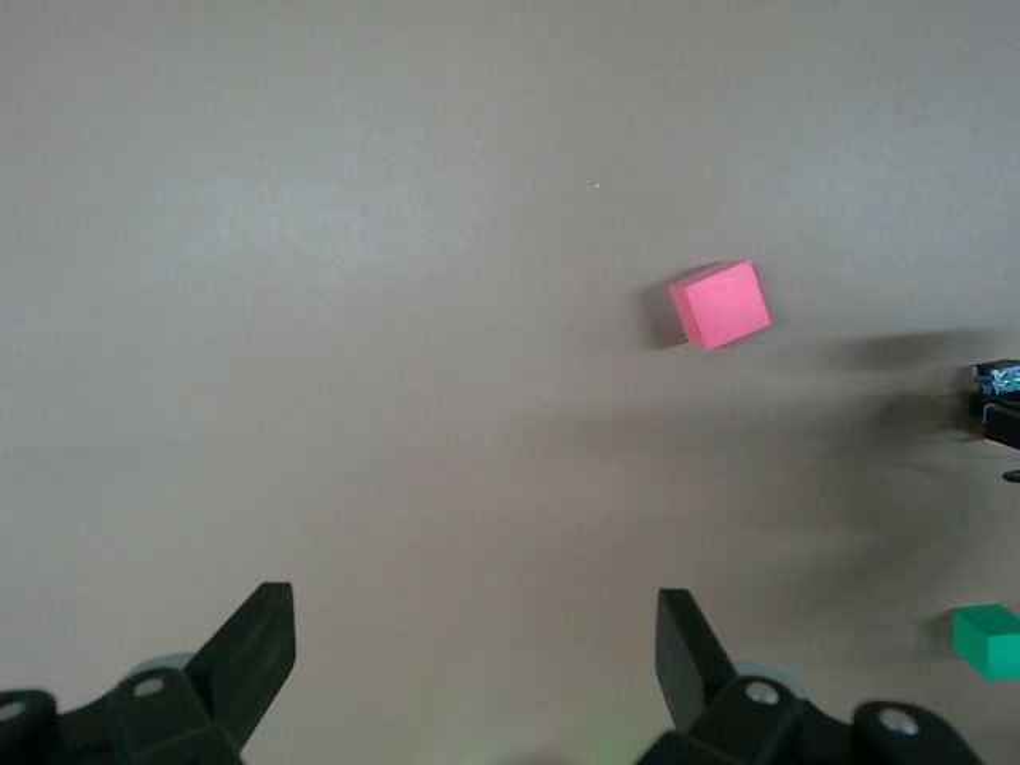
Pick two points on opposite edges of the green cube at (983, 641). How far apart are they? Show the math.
Physical size ≈ 6.9 cm
Opposite edges: (983, 604), (983, 674)
Size in the image = 674 - 604 = 70 px
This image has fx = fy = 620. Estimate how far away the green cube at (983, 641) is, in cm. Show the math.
Distance = focal length × physical size / size in the image = 620 × 6.9 / 70 = 61.1 cm
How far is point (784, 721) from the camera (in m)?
0.098
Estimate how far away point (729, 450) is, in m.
0.613
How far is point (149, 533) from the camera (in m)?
0.639
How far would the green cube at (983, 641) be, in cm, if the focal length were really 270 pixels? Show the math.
Distance = focal length × physical size / size in the image = 270 × 6.9 / 70 = 26.6 cm
